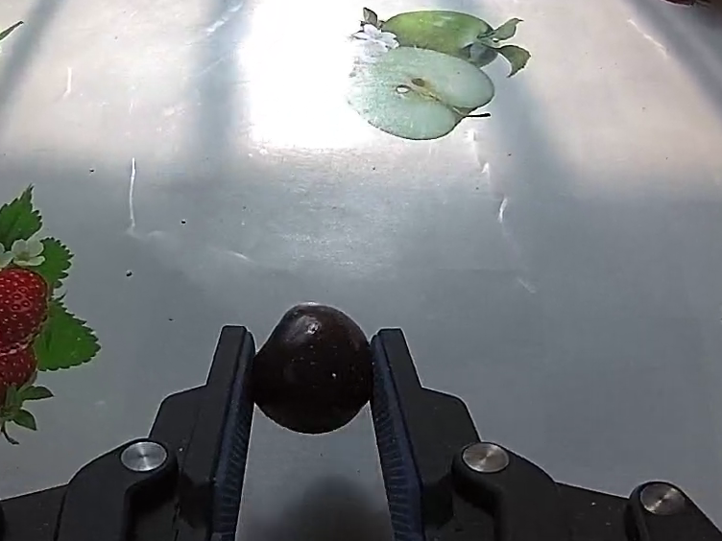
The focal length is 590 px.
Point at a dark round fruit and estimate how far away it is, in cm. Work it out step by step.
Position in the image: (311, 374)
Edges: (279, 423), (352, 320)
Size in the image = sqrt((352 - 279)**2 + (423 - 320)**2) = 126 px
Physical size ~ 2.5 cm
Depth = focal length * physical size / size in the image = 590 * 2.5 / 126 = 11.7 cm
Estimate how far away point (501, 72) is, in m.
0.226
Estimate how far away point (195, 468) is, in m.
0.076
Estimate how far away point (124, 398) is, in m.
0.148
